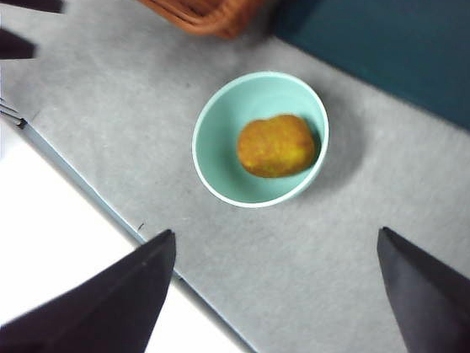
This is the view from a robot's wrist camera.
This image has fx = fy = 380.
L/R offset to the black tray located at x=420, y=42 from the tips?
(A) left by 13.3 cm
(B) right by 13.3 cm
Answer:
B
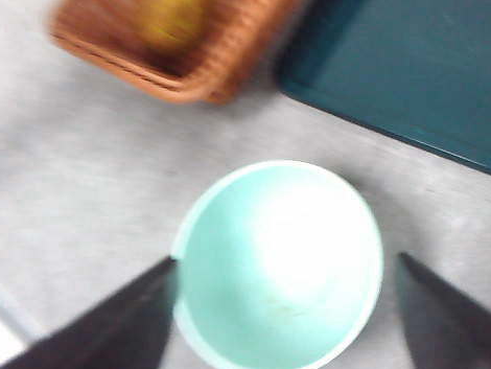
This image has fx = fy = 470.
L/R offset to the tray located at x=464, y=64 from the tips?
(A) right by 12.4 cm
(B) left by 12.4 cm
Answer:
A
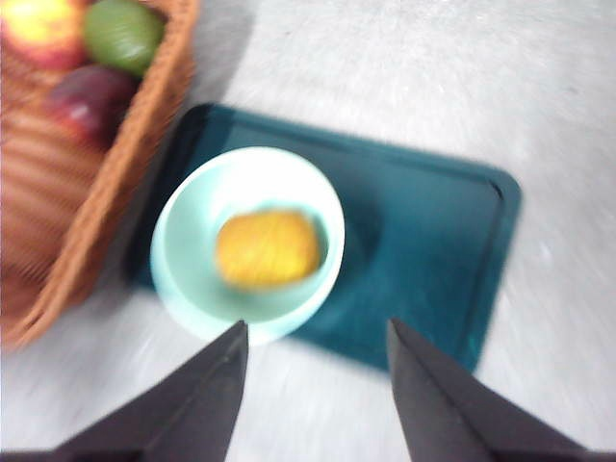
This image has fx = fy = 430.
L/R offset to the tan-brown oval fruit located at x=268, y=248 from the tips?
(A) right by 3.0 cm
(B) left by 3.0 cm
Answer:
B
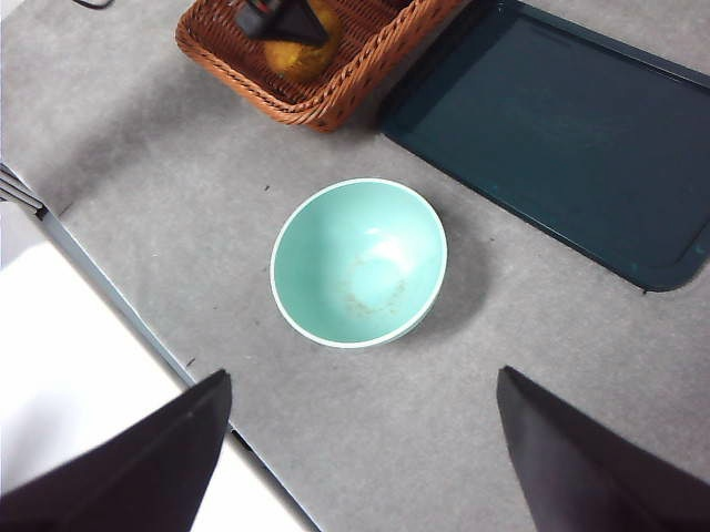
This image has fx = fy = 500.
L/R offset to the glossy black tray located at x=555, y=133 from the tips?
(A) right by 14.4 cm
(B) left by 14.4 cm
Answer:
A
